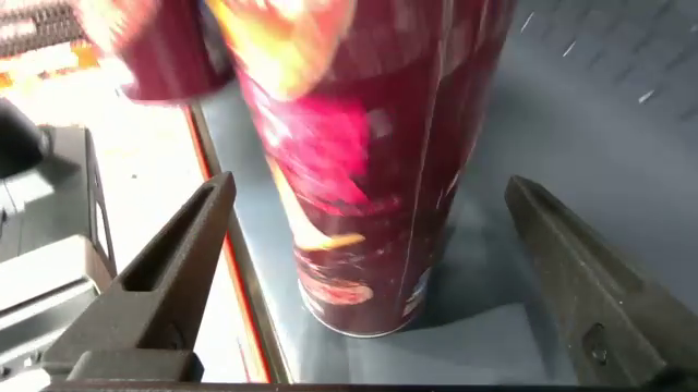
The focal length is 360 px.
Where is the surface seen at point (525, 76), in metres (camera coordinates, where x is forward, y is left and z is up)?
(0.323, -0.160, 0.107)

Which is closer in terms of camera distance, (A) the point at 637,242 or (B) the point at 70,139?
(A) the point at 637,242

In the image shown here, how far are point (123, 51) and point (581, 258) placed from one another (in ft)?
0.627

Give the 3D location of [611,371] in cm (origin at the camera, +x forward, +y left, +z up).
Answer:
(7.4, -5.5, -3.7)

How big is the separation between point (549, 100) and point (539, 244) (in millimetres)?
247

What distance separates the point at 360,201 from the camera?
9.1 centimetres

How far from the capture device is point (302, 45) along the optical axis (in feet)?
0.197

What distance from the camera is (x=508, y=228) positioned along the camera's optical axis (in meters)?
0.226

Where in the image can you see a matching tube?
[371, 163]

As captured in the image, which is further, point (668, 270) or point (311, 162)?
point (668, 270)

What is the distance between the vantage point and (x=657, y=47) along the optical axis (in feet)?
0.757

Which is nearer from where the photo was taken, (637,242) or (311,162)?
(311,162)

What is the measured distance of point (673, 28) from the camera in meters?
0.219

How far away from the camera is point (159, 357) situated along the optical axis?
61mm

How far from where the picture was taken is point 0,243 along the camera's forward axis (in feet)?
1.154

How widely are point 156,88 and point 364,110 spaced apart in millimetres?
146

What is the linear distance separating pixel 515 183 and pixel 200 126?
259 mm

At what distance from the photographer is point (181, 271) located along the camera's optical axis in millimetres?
82
